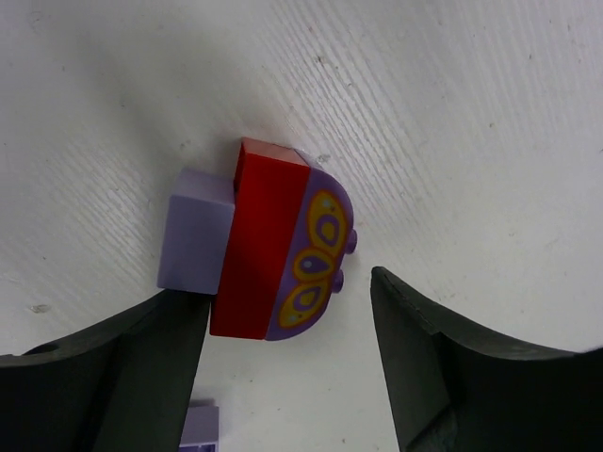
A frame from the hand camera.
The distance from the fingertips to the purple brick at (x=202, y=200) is 58 millimeters.
